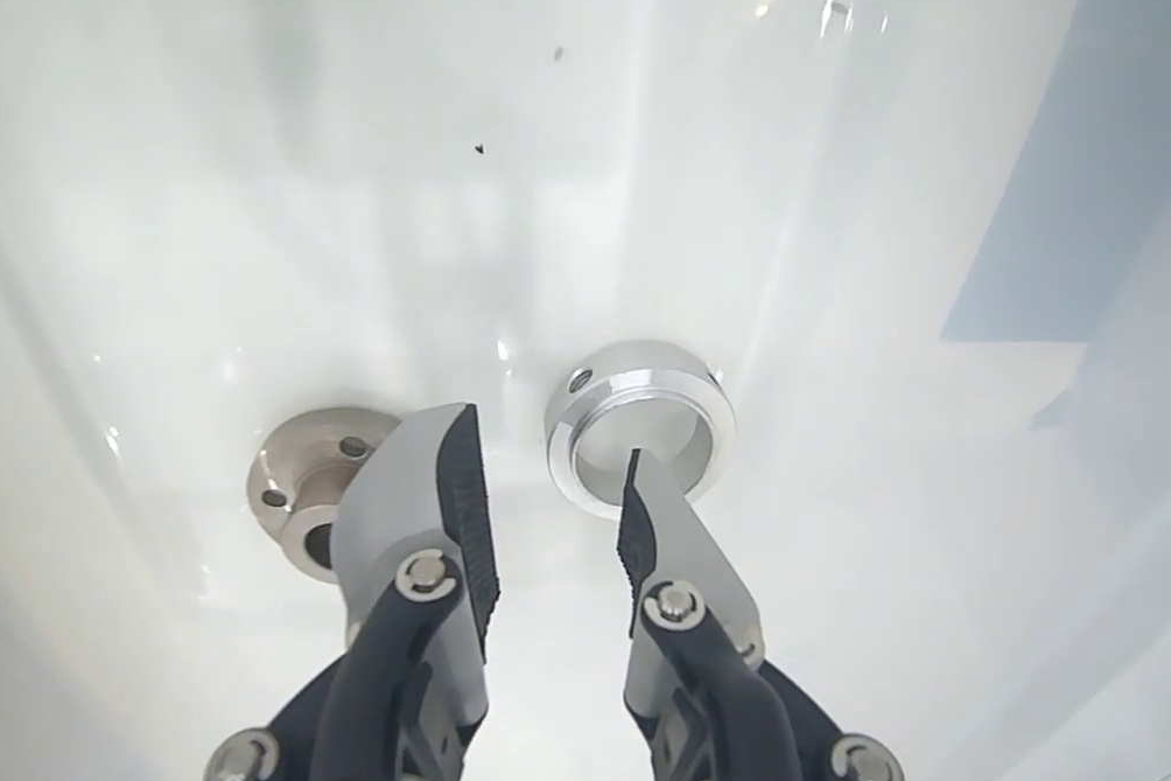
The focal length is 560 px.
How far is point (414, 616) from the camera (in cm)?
8.4
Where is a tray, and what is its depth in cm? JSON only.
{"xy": [176, 193], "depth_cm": 11.2}
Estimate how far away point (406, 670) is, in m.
0.08
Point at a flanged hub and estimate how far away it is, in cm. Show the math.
Location: (295, 486)
Edges: (282, 549), (340, 407)
Span in the image = √((340 − 282)² + (549 − 407)²) = 153 px
Physical span ≈ 4.0 cm
Distance = focal length × physical span ÷ span in the image = 560 × 4.0 ÷ 153 = 14.6 cm
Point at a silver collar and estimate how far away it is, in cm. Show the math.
Location: (643, 365)
Edges: (545, 445), (732, 405)
Span in the image = √((732 − 545)² + (445 − 405)²) = 191 px
Physical span ≈ 4.8 cm
Distance = focal length × physical span ÷ span in the image = 560 × 4.8 ÷ 191 = 14.1 cm
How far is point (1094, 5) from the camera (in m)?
0.10
